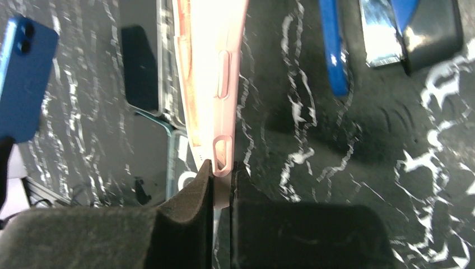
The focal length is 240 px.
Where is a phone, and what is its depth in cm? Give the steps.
Position in the image: (30, 40)
Edge pixels: (9, 135), (35, 21)
Apparent size = √((35 - 9)² + (135 - 21)²) = 117 px
True size ≈ 13.1 cm
Depth = focal length · true size / apparent size = 240 · 13.1 / 117 = 26.9 cm
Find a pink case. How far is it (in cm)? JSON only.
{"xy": [210, 19], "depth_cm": 10.6}
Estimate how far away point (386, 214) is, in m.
0.180
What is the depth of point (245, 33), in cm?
20.3
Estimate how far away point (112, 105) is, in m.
0.340
